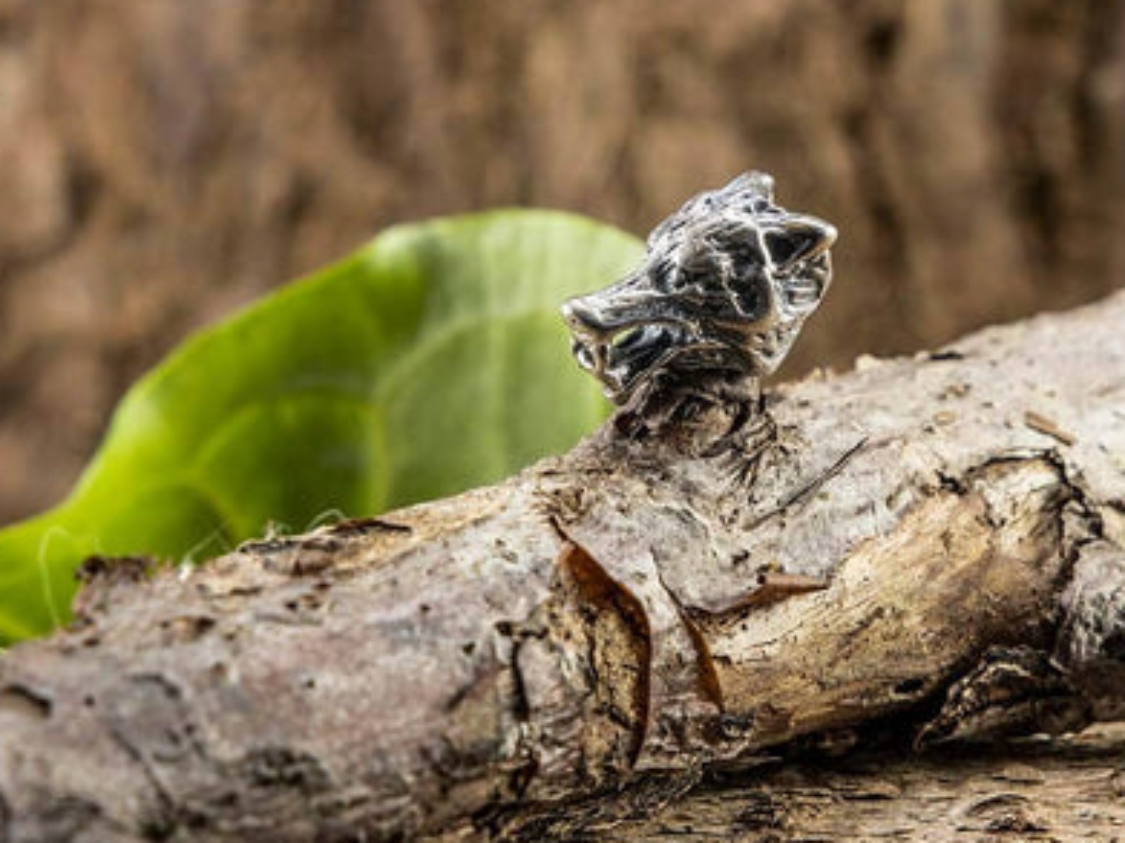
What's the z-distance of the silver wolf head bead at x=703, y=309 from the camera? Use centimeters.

17.6 centimeters

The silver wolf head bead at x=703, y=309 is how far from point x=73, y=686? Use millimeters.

43 millimeters

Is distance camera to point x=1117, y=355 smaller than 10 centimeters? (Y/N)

N

